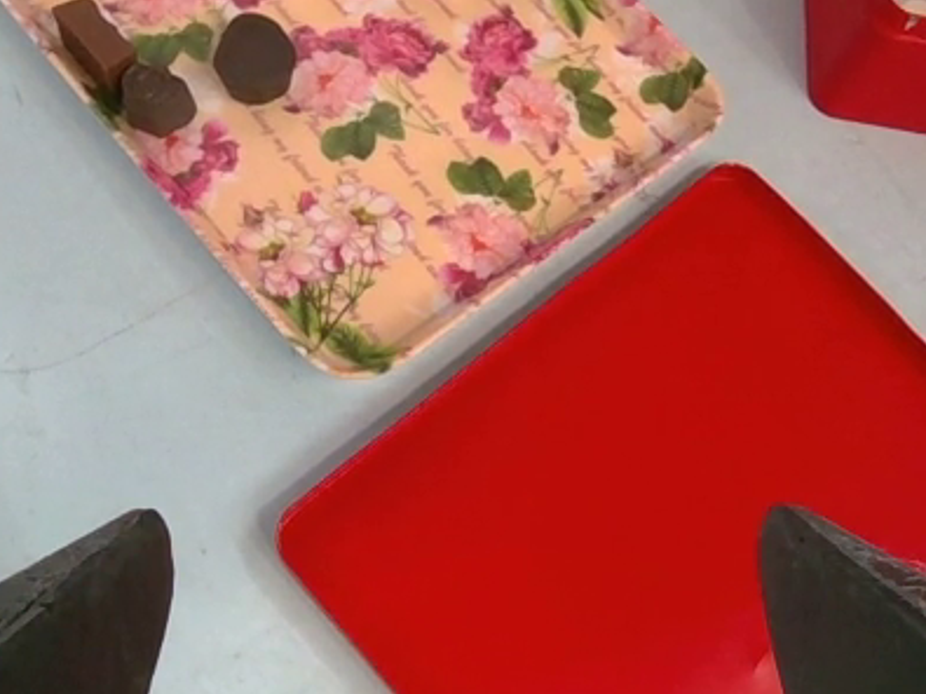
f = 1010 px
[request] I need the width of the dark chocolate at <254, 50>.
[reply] ~32 mm
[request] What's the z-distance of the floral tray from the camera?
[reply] ~418 mm
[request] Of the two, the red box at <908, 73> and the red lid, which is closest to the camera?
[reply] the red lid
